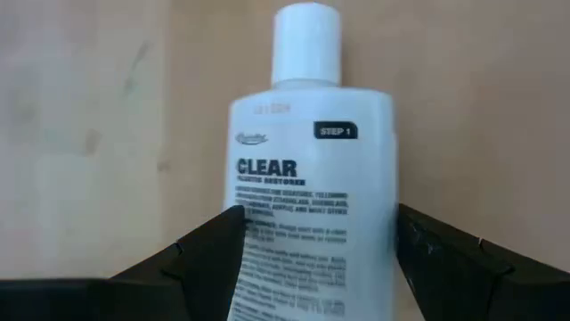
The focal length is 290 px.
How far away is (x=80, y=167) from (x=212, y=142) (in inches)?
3.51

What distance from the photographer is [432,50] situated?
11.5cm

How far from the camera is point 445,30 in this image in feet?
0.374

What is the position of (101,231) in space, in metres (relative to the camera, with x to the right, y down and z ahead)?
(-0.109, 0.040, 0.167)

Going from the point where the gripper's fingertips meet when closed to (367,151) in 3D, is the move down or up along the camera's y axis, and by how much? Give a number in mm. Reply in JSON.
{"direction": "up", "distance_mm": 23}

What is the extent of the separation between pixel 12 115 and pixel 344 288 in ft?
0.741

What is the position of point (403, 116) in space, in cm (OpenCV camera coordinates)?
(4.8, -2.0, 12.0)

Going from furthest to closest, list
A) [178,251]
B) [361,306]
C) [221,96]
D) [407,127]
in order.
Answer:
[221,96], [407,127], [361,306], [178,251]

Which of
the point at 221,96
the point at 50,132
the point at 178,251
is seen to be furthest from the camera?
the point at 50,132

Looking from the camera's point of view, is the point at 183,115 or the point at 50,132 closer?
the point at 183,115

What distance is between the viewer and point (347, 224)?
0.090 m

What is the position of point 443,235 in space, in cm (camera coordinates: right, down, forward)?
(4.2, 1.9, 7.7)

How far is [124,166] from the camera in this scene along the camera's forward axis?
16.1 cm

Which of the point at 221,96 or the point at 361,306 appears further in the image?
the point at 221,96

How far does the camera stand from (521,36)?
10.7 centimetres

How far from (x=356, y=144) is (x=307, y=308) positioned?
0.055m

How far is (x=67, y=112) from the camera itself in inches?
6.72

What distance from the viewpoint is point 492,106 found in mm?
111

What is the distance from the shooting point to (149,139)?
15.5 cm

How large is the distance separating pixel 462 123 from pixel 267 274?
94 mm

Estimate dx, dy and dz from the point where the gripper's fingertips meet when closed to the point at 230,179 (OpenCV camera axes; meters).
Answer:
(-0.032, -0.013, 0.000)

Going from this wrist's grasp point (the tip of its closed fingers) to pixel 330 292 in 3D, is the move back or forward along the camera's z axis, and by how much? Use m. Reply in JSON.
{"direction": "back", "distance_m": 0.019}

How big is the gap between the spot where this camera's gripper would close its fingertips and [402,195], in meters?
0.040

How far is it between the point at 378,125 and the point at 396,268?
0.067 metres

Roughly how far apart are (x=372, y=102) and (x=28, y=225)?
221 mm

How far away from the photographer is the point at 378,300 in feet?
0.301
